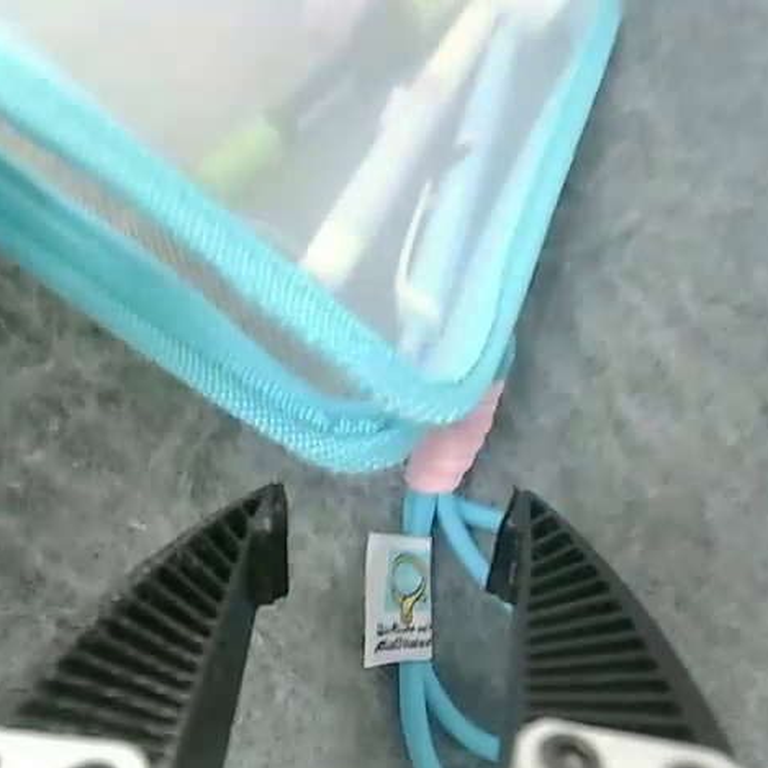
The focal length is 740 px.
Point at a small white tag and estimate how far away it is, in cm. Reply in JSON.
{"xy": [397, 618], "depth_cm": 18.2}
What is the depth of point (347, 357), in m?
0.136
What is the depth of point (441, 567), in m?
0.194
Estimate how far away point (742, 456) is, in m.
0.226
